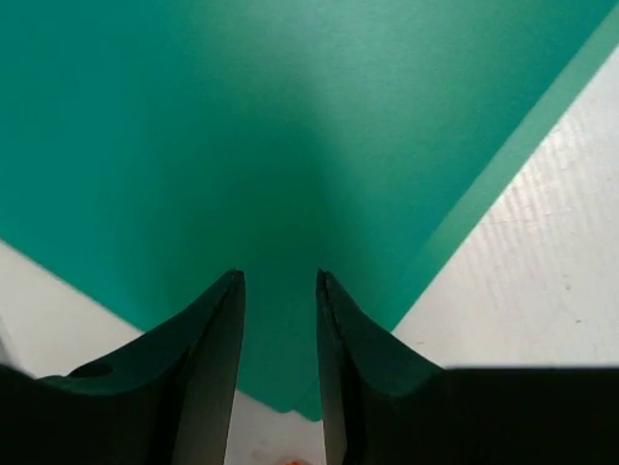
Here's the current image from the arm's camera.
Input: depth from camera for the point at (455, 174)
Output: 18.7 cm
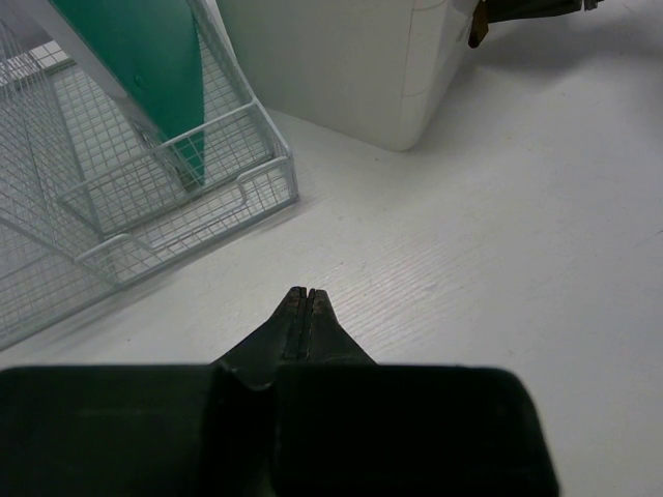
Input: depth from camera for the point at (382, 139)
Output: 38.3 cm
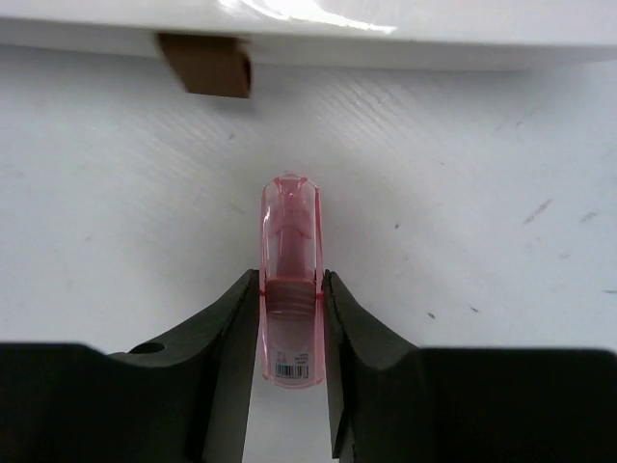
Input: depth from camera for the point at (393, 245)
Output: 17.2 cm
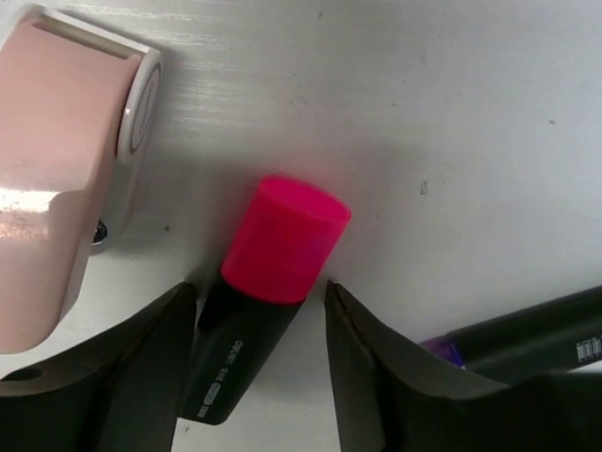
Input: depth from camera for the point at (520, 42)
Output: 11.1 cm
